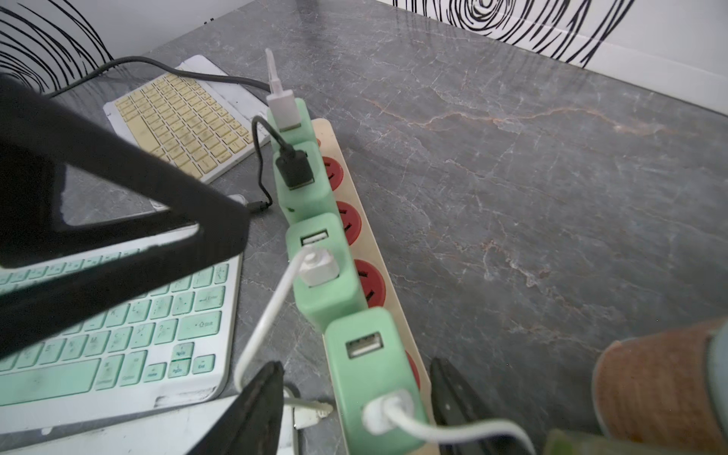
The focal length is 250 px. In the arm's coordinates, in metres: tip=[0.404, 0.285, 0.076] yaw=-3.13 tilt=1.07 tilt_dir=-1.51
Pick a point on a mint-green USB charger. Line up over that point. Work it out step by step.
Mint-green USB charger: pixel (370, 375)
Going straight down, the gripper lands at: (358, 371)
Error right in the picture ≈ 0.006 m
Error up in the picture ≈ -0.003 m
Picture right, in the arm's axes = (cos(yaw), sin(yaw)) = (cos(-3.13), sin(-3.13)) = (-1.000, -0.012)
Picture up, in the arm's axes = (-sin(yaw), cos(yaw)) = (0.012, -1.000)
Move = error right · picture right + error up · picture up = 0.006 · (-1.000, -0.012) + (-0.003) · (0.012, -1.000) = (-0.006, 0.003) m
New position = tip + move = (0.404, 0.285) + (-0.006, 0.003) = (0.398, 0.288) m
Distance to move = √((-0.006)² + 0.003²) = 0.007 m
Lined up before moving (within 0.02 m)? 0.007 < 0.02, so yes
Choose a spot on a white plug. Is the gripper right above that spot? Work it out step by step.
White plug: pixel (281, 101)
Going straight down, the gripper lands at: (358, 371)
Error right in the picture ≈ -0.040 m
Error up in the picture ≈ 0.121 m
Picture right, in the arm's axes = (cos(yaw), sin(yaw)) = (cos(-3.13), sin(-3.13)) = (-1.000, -0.012)
Picture up, in the arm's axes = (-sin(yaw), cos(yaw)) = (0.012, -1.000)
Move = error right · picture right + error up · picture up = -0.040 · (-1.000, -0.012) + 0.121 · (0.012, -1.000) = (0.041, -0.121) m
New position = tip + move = (0.404, 0.285) + (0.041, -0.121) = (0.445, 0.164) m
Distance to move = √(0.041² + (-0.121)²) = 0.128 m
Lined up (within 0.02 m)? 0.128 ≥ 0.02, so no
